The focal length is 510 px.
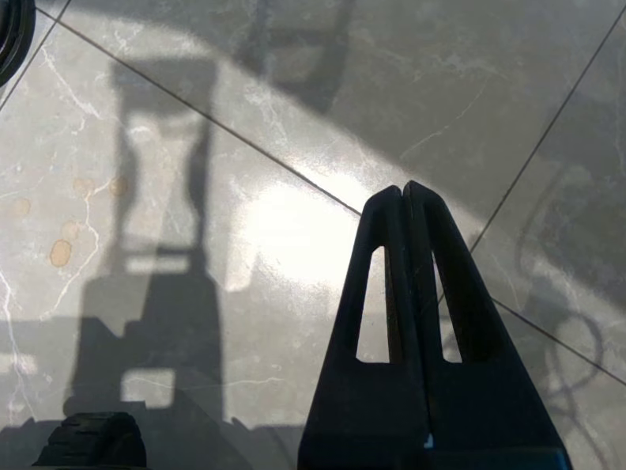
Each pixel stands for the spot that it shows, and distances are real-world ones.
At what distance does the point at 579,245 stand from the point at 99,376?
604 millimetres

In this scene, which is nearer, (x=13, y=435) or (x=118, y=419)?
(x=118, y=419)

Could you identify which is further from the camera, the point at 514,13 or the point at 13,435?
the point at 13,435

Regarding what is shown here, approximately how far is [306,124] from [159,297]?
278 mm

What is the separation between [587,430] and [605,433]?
0.02 meters

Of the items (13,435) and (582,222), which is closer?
(582,222)

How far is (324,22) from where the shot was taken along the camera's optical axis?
61.8 cm

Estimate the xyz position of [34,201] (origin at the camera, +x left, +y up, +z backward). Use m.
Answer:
(0.347, 0.043, -0.671)

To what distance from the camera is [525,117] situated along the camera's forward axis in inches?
22.92

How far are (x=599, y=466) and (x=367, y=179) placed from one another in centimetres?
43.3

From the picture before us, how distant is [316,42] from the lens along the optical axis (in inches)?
24.39

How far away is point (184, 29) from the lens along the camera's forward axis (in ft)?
2.11

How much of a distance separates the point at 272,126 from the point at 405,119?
0.16 metres

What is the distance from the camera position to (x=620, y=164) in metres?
0.56

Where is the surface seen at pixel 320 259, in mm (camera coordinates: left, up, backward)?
(-11, -29, -617)

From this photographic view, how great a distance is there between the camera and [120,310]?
654 millimetres

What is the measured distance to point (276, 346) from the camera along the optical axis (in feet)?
2.05

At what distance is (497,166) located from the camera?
0.59 m

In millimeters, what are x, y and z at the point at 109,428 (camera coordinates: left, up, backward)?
(212, -203, -561)

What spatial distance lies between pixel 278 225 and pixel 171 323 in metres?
0.18

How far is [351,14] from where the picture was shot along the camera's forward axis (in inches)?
24.15
